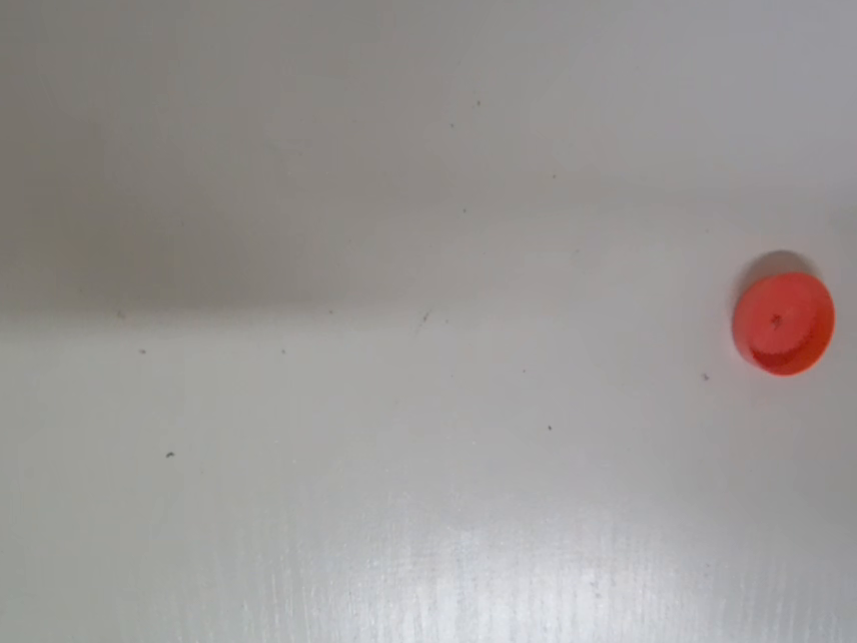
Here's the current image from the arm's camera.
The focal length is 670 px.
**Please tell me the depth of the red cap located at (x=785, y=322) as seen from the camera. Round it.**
19 cm.

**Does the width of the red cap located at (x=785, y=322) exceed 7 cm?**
Nope.

